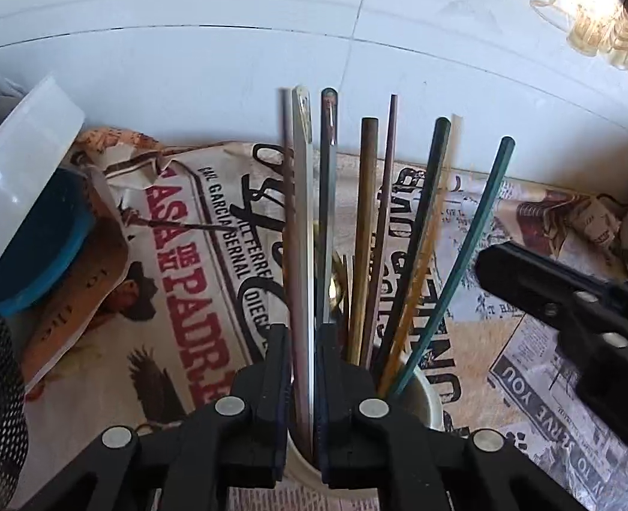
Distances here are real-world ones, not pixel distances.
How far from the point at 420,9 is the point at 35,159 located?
0.989 feet

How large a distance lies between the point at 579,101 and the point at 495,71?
0.135 metres

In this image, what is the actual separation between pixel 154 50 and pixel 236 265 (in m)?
0.202

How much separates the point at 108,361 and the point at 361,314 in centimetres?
20.1

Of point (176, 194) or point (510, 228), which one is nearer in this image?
point (176, 194)

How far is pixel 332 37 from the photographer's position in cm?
26.5

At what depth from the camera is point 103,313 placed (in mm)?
268

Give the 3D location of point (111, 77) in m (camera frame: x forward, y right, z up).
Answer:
(0.260, -0.178, 0.155)

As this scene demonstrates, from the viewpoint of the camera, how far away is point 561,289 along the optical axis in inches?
4.01

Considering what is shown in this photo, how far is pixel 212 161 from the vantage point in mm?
318

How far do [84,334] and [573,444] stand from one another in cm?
46.3

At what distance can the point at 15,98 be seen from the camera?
165mm

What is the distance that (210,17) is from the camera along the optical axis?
23.7 cm

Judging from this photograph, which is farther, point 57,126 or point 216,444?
point 57,126

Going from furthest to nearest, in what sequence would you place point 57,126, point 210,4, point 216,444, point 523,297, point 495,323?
1. point 495,323
2. point 210,4
3. point 57,126
4. point 523,297
5. point 216,444

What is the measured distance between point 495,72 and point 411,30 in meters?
0.102

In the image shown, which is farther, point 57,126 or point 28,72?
point 28,72

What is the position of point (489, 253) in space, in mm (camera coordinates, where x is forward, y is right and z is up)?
(129, 66, 1)

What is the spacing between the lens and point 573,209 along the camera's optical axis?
0.445 m

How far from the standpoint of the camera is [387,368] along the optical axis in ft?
0.623

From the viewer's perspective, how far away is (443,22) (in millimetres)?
255

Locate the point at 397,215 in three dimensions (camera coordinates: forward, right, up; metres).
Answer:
(0.395, 0.092, 0.044)

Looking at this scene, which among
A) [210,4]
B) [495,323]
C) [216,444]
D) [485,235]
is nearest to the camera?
[216,444]
